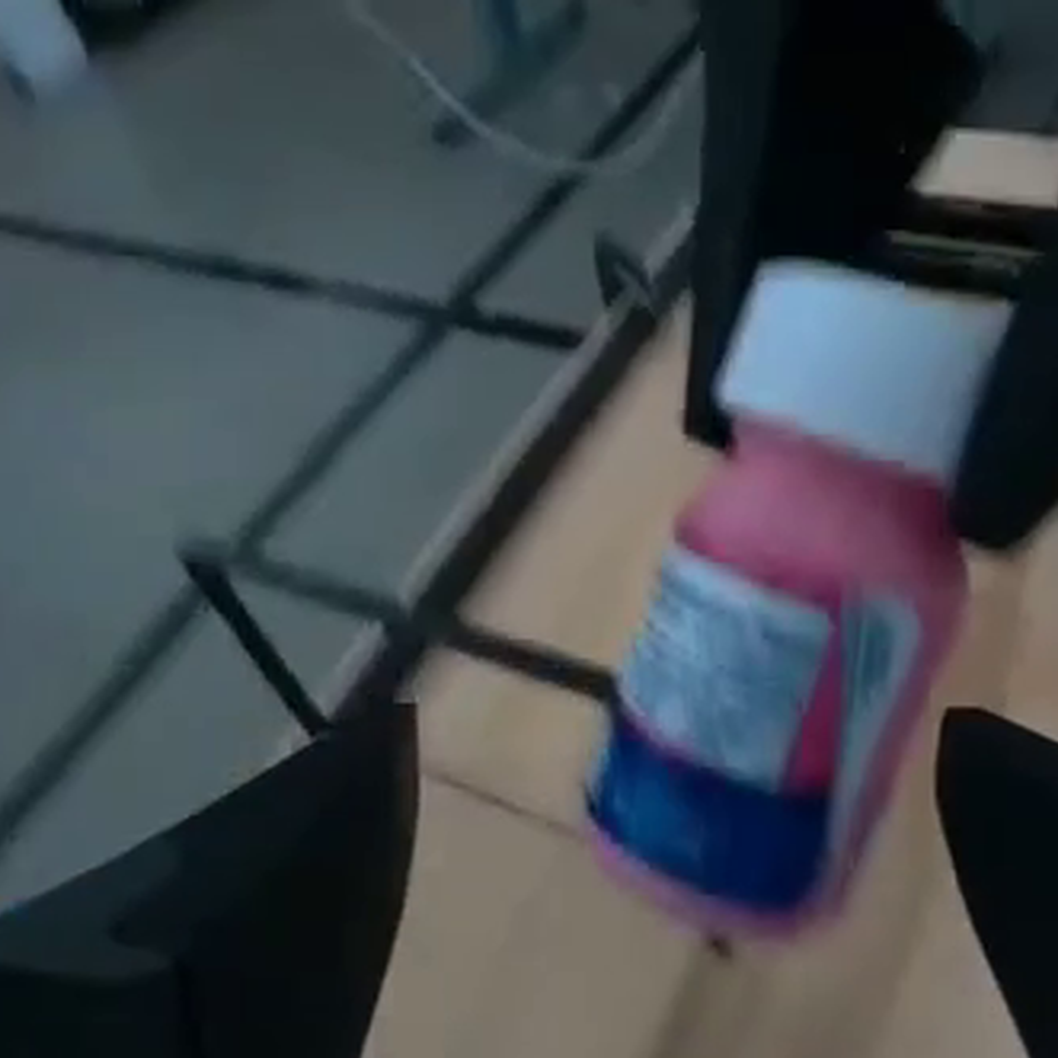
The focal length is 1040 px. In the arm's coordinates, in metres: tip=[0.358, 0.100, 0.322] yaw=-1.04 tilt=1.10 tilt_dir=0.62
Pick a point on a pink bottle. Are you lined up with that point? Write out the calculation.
Pink bottle: pixel (775, 656)
Where the gripper would land, going straight down: (712, 825)
Error right in the picture ≈ 0.009 m
Error up in the picture ≈ 0.012 m
Picture right, in the arm's axes = (cos(yaw), sin(yaw)) = (cos(-1.04), sin(-1.04)) = (0.506, -0.862)
Picture up, in the arm's axes = (-sin(yaw), cos(yaw)) = (0.862, 0.506)
Move = error right × picture right + error up × picture up = 0.009 × (0.506, -0.862) + 0.012 × (0.862, 0.506) = (0.015, -0.002) m
New position = tip + move = (0.358, 0.100) + (0.015, -0.002) = (0.373, 0.098) m
Distance to move = √(0.015² + (-0.002)²) = 0.015 m
Lined up (within 0.02 m)? 0.015 < 0.02, so yes
